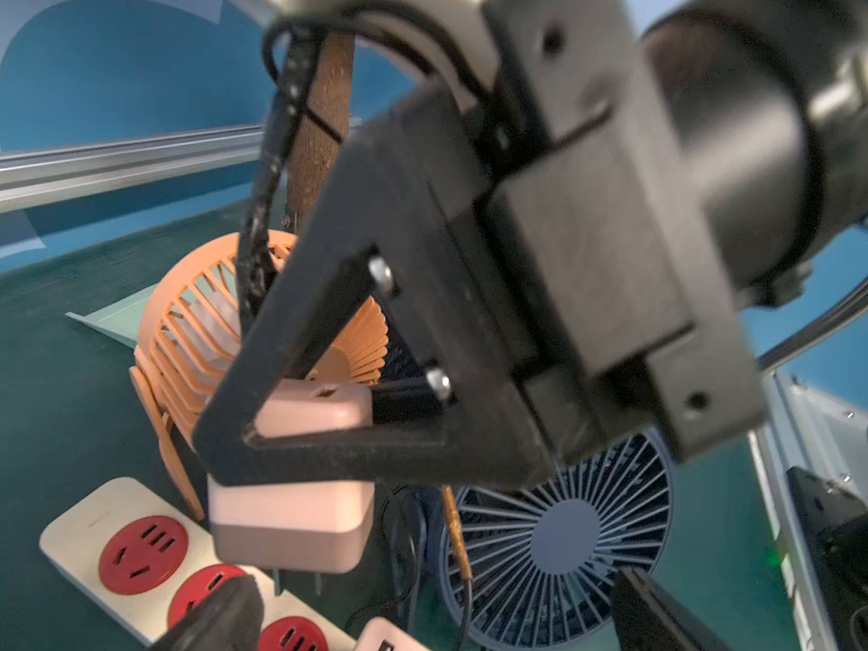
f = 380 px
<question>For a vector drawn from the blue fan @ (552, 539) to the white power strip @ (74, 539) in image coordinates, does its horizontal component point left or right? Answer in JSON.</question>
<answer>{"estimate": "left"}</answer>
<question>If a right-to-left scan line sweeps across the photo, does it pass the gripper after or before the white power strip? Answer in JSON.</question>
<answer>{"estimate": "before"}</answer>
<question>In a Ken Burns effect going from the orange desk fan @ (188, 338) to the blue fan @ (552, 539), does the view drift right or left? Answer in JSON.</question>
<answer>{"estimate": "right"}</answer>
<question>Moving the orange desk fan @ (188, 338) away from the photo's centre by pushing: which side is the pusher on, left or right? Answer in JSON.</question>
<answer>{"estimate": "right"}</answer>
